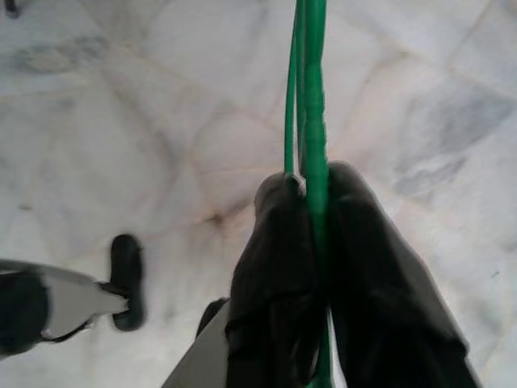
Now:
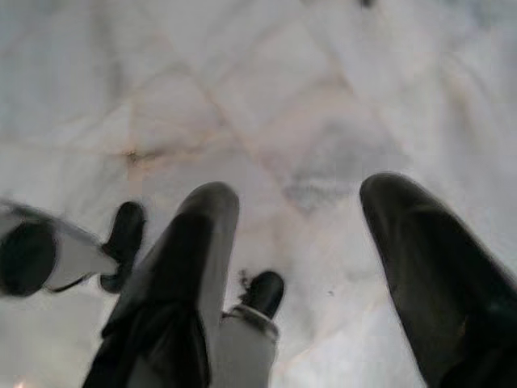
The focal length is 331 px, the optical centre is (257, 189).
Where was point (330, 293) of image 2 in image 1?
[496, 273]
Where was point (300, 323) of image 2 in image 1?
[476, 320]
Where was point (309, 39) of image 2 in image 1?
[348, 26]
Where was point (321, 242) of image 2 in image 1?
[457, 224]
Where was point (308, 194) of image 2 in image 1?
[419, 181]
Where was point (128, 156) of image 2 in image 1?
[211, 220]
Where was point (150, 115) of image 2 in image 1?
[218, 169]
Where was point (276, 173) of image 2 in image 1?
[376, 173]
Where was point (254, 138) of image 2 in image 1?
[336, 148]
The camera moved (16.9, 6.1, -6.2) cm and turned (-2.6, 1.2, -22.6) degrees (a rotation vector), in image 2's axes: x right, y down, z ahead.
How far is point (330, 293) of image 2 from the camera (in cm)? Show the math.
Same point in image 1: (496, 273)
Lens distortion: small
With the camera's turn undone = (496, 273) rotated by (2.6, -1.2, 22.6) degrees = (436, 338)
Shift in x = 436 - 330 = 106 px
Pixels from centre = 436 - 257 = 179 px
Depth = (focal length · move right - pixels from centre · move ahead) / shift = (331 · 16.9 - 179 · (-6.2)) / 106 = (5593.9 - (-1109.8)) / 106 = 6703.7 / 106 = 63.2 cm
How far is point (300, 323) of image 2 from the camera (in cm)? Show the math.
Same point in image 1: (476, 320)
Lens distortion: small
With the camera's turn undone = (476, 320) rotated by (2.6, -1.2, 22.6) degrees = (400, 372)
Shift in x = 400 - 300 = 100 px
Pixels from centre = 400 - 257 = 143 px
Depth = (focal length · move right - pixels from centre · move ahead) / shift = (331 · 16.9 - 143 · (-6.2)) / 100 = (5593.9 - (-886.6)) / 100 = 6480.5 / 100 = 64.8 cm
